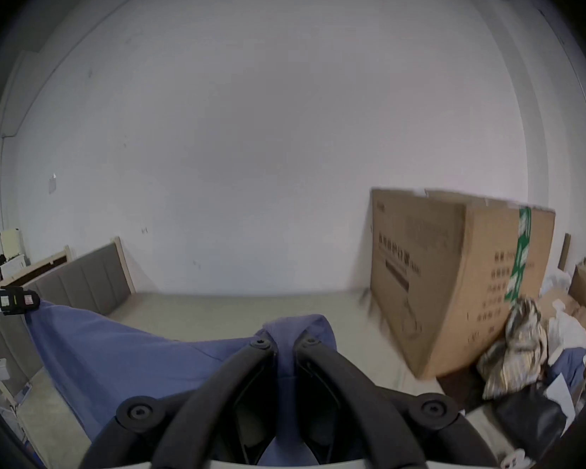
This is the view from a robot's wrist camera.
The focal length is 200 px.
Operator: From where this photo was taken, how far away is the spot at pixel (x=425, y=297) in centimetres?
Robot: about 45.3 cm
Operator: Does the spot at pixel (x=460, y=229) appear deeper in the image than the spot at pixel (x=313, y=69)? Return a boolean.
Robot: false
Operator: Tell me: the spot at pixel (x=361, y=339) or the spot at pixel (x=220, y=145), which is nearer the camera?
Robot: the spot at pixel (x=361, y=339)
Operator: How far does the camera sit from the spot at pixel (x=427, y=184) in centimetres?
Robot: about 86.0 cm
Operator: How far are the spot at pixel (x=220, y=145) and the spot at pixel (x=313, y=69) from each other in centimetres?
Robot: about 58.6 cm
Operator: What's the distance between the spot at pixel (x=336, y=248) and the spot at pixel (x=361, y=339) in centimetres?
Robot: about 45.4 cm
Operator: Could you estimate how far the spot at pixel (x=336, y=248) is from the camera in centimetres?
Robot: about 96.2 cm
